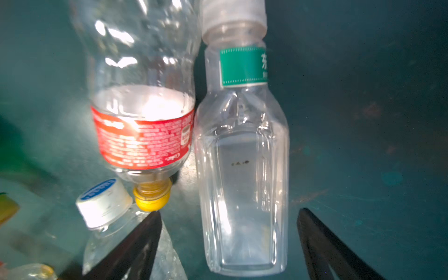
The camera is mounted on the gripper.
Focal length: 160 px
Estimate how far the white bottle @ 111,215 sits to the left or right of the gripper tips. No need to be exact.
left: 86 mm
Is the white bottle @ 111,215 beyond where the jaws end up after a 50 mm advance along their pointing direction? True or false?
false
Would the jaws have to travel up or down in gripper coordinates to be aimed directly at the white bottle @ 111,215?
down
